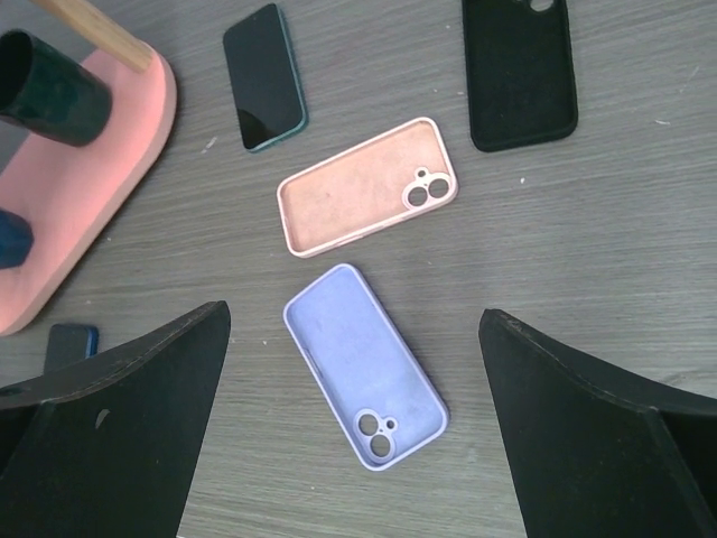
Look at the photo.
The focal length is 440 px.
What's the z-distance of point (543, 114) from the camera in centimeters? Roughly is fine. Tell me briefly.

Approximately 32 centimeters.

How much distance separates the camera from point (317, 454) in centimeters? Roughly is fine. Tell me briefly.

Somewhere near 35 centimeters.

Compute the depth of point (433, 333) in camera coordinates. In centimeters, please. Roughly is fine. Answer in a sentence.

The camera is 33 centimeters from point (433, 333).

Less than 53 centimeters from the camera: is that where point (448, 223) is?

yes

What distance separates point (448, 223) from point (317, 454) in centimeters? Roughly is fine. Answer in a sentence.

They're about 21 centimeters apart.

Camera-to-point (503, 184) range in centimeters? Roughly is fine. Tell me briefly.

33 centimeters, roughly.

